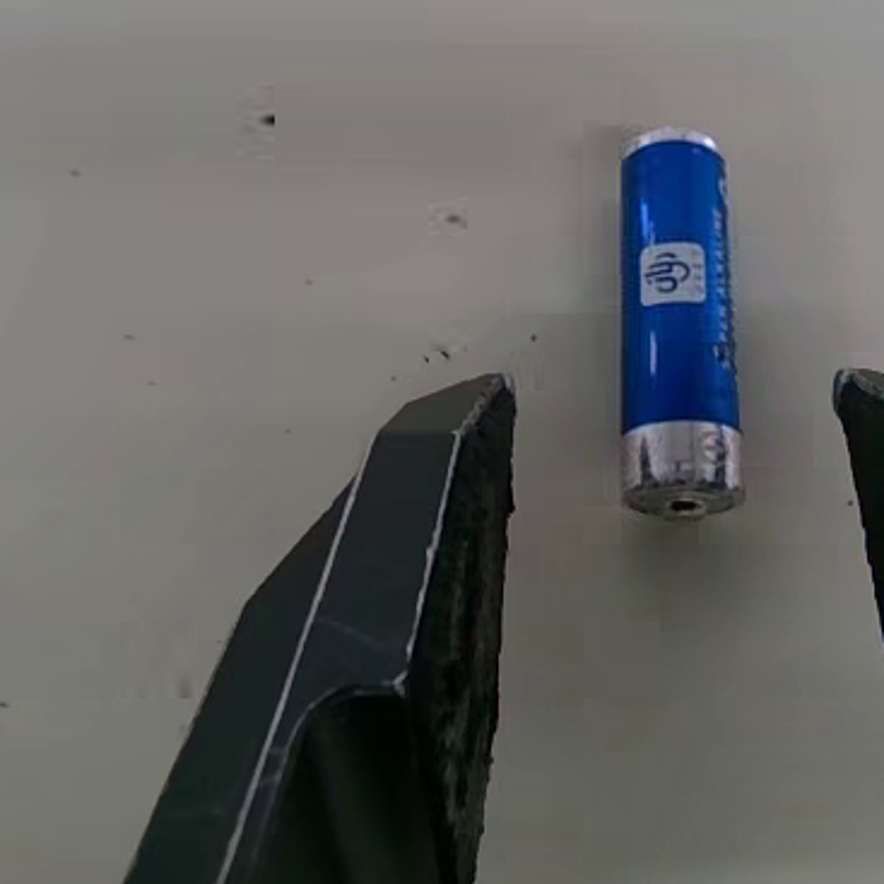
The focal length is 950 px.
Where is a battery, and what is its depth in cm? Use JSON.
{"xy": [682, 442], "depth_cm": 10.5}
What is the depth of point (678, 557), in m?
0.11
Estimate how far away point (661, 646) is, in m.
0.10
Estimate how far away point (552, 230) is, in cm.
12.8
